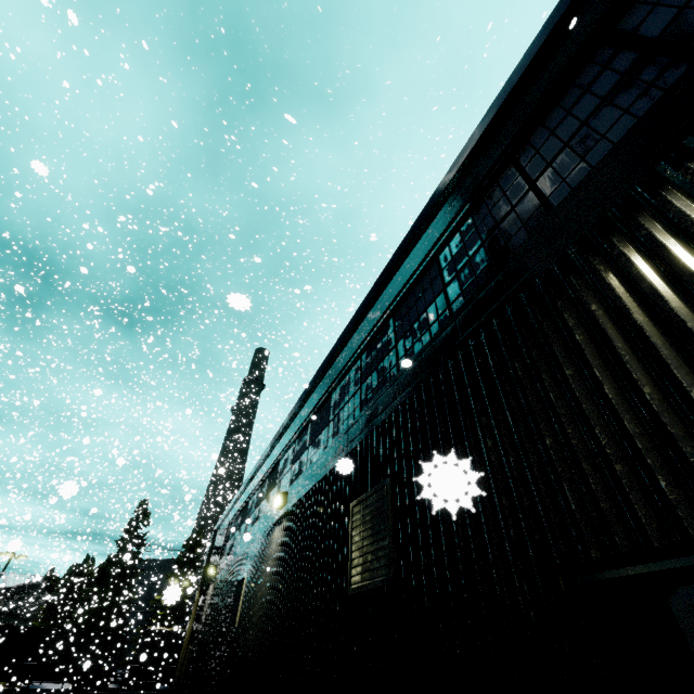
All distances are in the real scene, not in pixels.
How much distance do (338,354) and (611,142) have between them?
18.2 ft

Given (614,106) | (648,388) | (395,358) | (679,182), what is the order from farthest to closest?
(395,358), (614,106), (679,182), (648,388)

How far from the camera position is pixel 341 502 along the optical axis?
504 centimetres

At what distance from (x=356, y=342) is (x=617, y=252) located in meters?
4.74

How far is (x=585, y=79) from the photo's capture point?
10.8ft

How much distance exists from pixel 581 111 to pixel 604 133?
53 centimetres

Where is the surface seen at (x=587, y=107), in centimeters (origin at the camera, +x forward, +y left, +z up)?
(316, -219, 218)

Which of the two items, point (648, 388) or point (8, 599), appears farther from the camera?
point (8, 599)

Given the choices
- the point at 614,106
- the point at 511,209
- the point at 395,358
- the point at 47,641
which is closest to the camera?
the point at 614,106

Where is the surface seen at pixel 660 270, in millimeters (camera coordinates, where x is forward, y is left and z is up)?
(1995, -1805, 440)

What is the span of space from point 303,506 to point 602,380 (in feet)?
18.9

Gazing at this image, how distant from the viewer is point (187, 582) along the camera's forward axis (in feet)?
142

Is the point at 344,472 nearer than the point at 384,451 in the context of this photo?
Yes

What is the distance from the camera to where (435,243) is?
488 cm

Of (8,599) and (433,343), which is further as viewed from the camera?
(8,599)

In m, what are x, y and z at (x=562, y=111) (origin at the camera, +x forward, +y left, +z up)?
(3.47, -2.15, 2.36)

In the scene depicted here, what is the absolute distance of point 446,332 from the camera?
388 cm

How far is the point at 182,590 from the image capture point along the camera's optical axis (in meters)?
43.7

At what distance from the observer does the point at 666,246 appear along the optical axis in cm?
201

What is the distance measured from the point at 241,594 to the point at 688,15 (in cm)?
1179

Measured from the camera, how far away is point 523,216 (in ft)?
11.5

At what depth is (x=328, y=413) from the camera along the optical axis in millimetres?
7430

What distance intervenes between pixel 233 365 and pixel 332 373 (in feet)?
9.05
